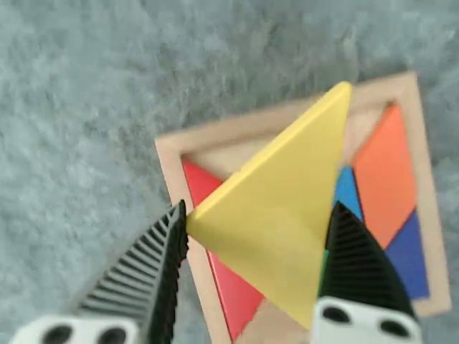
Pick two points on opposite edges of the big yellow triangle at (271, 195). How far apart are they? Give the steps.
Actual size ≈ 3.7 cm
Endpoints: (220, 186), (331, 206)
Apparent size = sqrt((331 - 220)^2 + (206 - 186)^2) = 113 px
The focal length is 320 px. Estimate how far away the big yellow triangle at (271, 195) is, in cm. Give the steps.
Depth = focal length * actual size / apparent size = 320 * 3.7 / 113 = 10.5 cm
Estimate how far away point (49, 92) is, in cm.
15.6
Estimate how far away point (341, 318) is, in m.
0.076
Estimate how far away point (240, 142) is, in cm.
15.8
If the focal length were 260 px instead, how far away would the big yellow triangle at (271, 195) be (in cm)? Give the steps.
Depth = focal length * actual size / apparent size = 260 * 3.7 / 113 = 8.5 cm
